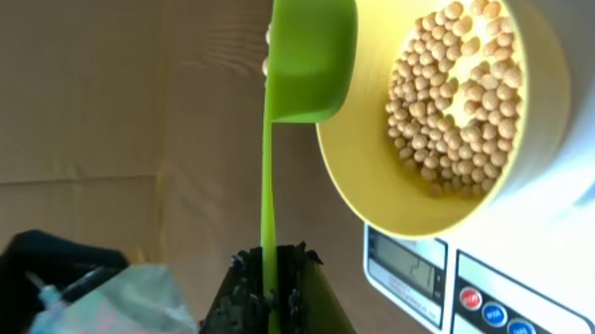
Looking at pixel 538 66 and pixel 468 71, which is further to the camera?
pixel 468 71

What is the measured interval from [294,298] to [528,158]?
0.369 ft

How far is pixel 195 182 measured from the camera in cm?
73.4

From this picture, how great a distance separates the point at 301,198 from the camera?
1.396 ft

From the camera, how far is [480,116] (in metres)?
0.193

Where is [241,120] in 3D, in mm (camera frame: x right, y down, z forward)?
(-73, -59, 550)

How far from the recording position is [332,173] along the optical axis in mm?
227

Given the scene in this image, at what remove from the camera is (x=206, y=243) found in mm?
694

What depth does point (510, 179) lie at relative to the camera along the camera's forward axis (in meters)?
0.148

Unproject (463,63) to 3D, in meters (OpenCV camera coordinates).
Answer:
(0.075, -0.047, 0.201)

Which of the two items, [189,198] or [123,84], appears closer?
[189,198]

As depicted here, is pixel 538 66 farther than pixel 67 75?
No

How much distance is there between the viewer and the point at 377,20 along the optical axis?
216 mm

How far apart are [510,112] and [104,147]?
2.824 feet

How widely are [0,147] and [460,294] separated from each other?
865 mm

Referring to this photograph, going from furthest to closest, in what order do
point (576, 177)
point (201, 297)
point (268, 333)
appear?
point (201, 297), point (576, 177), point (268, 333)

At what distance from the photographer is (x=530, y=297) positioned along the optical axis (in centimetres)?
20.8

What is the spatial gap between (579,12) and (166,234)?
90.0cm

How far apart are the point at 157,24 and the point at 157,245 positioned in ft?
1.655

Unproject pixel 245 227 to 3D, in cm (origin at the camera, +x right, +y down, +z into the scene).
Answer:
(-6.7, 7.6, 55.1)

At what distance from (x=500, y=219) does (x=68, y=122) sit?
33.24 inches

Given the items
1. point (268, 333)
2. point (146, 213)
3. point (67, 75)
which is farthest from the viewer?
point (146, 213)

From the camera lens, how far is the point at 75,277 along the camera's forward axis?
1.033 ft
